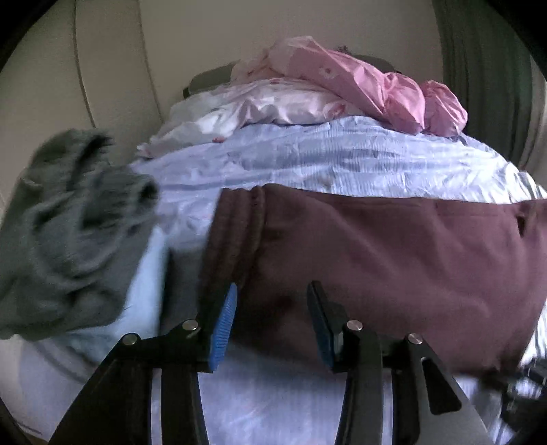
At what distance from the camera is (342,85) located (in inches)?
20.44

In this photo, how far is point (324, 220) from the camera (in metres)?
0.189

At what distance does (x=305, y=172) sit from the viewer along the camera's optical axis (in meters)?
0.407

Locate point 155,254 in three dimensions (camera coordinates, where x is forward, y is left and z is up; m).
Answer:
(0.198, 0.122, -0.024)

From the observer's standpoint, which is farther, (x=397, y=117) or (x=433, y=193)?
(x=397, y=117)

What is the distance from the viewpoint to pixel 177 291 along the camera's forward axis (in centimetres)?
23.9

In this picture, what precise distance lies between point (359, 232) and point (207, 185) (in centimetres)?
32.0

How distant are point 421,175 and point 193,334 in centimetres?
48.6

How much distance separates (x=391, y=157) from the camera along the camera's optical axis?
38.6 centimetres

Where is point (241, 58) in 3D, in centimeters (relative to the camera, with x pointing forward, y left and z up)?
(137.6, 26.3, 153.5)

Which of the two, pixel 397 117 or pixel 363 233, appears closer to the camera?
pixel 363 233

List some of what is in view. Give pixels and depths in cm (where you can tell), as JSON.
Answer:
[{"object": "bunched grey garment", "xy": [68, 223]}, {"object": "light blue striped floral bedspread", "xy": [325, 161], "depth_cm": 41.5}]

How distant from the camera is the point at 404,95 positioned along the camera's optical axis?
1.641 feet

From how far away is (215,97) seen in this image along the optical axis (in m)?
0.678

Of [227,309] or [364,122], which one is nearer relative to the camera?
[227,309]

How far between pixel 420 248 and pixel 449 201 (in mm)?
137

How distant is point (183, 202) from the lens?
0.367 meters

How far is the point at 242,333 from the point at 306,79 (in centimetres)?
75.2
